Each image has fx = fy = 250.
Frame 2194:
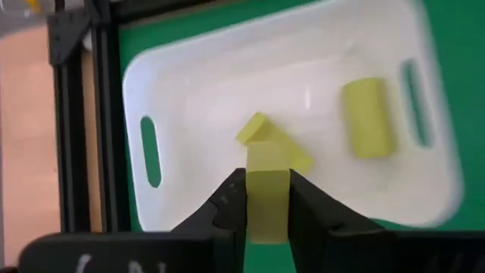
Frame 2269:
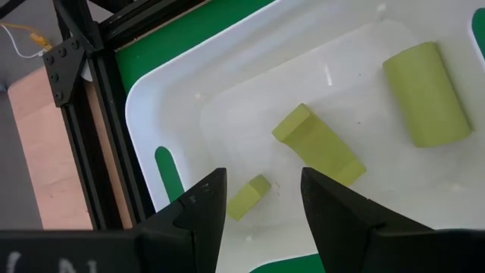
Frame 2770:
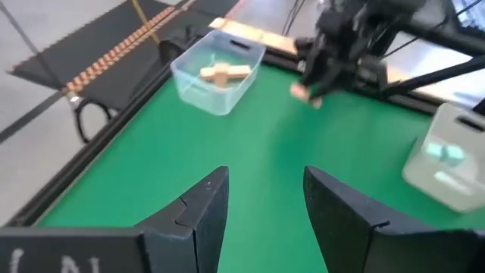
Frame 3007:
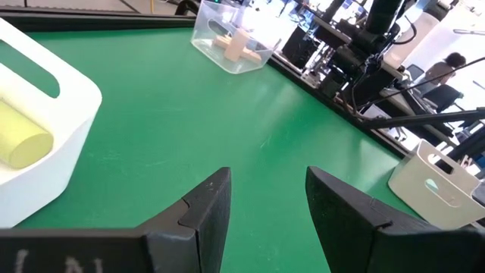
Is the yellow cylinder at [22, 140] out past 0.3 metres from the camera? No
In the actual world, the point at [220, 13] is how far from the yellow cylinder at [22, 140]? 0.461 metres
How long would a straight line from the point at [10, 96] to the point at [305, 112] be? 0.483 metres
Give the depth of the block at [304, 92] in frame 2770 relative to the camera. 0.424 metres
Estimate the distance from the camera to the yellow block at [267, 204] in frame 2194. 0.086 metres
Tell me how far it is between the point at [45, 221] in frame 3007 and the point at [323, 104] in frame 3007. 0.629 metres
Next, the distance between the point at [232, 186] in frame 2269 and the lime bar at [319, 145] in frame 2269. 0.088 metres
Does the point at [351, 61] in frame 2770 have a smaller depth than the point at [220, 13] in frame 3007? Yes
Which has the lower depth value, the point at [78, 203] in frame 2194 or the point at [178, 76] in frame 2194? The point at [178, 76] in frame 2194
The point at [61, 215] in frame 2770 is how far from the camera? 0.359 metres
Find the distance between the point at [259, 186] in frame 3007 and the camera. 0.292 metres
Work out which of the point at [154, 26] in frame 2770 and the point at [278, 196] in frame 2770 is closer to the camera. The point at [278, 196] in frame 2770
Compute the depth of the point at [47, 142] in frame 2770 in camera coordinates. 1.398 metres
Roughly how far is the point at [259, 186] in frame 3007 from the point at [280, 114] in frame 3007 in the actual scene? 0.215 metres
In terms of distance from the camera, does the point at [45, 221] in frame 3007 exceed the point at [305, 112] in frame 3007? No
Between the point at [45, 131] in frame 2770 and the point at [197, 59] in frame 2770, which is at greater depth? The point at [45, 131] in frame 2770
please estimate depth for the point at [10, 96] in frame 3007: 0.179 metres
